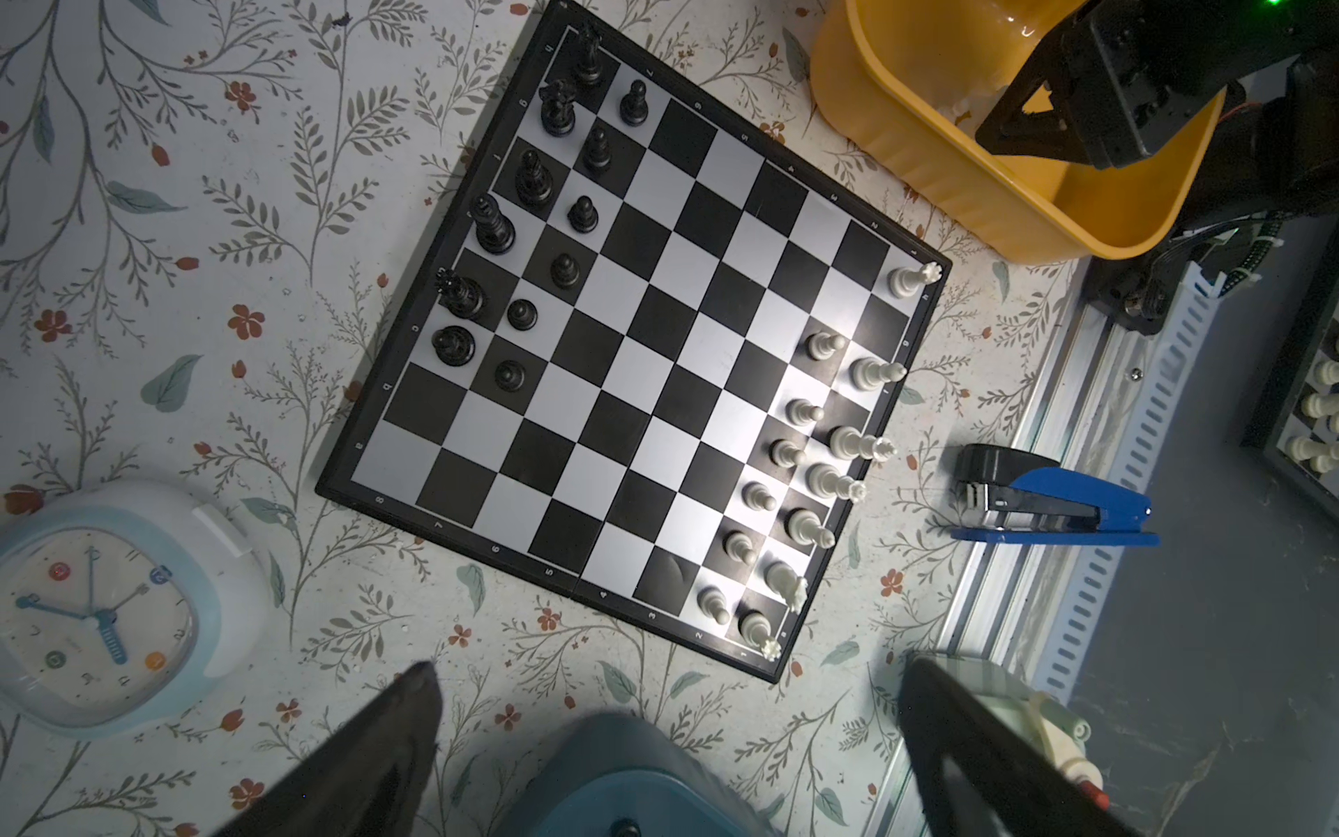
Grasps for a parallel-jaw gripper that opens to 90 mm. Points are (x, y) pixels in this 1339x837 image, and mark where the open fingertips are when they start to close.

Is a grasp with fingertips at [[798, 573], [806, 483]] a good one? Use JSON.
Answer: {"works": false, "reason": "blocked"}

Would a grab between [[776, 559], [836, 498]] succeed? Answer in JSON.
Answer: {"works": false, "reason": "blocked"}

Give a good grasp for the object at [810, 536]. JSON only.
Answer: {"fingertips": [[778, 508], [827, 551]]}

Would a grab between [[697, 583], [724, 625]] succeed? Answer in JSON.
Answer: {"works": true}

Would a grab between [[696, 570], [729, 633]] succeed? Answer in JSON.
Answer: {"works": true}

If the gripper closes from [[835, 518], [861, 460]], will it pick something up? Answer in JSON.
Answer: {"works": false, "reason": "finger_hits_object"}

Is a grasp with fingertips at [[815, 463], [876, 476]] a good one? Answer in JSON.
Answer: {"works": false, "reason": "blocked"}

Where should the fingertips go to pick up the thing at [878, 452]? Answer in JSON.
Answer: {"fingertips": [[820, 422], [889, 467]]}

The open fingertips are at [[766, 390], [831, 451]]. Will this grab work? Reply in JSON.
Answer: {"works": false, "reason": "misses"}

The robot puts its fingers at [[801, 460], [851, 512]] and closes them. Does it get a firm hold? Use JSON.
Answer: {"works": true}

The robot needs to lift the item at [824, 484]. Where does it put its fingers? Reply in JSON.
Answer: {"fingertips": [[795, 456], [859, 511]]}

